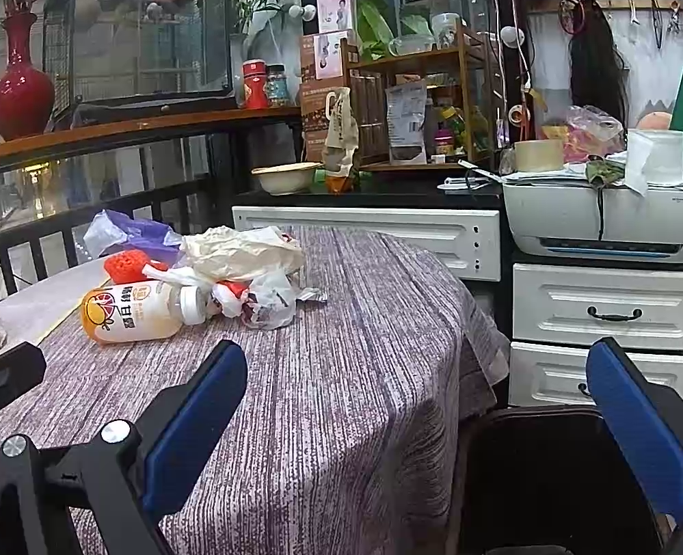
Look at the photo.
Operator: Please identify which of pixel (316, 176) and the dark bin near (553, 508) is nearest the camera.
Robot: the dark bin near (553, 508)
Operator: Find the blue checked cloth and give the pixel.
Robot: not in view
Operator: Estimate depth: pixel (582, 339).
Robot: 29.6 inches
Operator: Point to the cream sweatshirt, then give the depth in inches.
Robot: cream sweatshirt not found
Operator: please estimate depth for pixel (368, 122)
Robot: 44.7 inches
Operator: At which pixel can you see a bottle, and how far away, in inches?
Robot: (142, 309), 15.6 inches
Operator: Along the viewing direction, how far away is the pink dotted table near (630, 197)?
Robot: not in this picture
